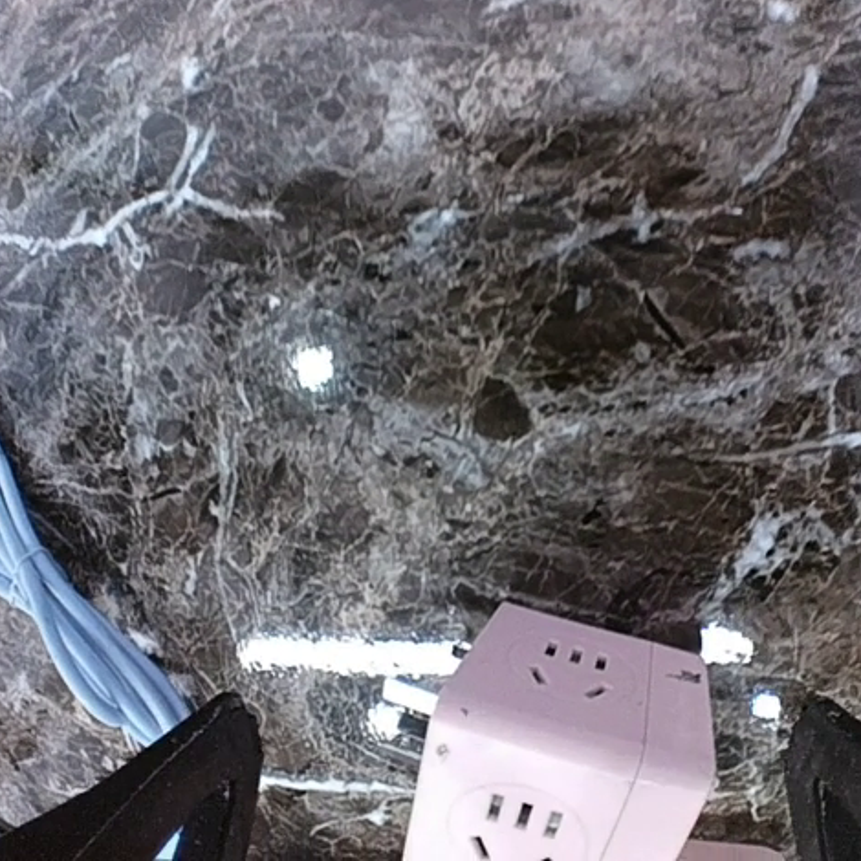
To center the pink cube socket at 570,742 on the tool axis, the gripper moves 0.9 centimeters to the right and 1.6 centimeters down.
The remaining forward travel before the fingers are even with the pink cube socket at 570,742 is 1.1 centimeters.
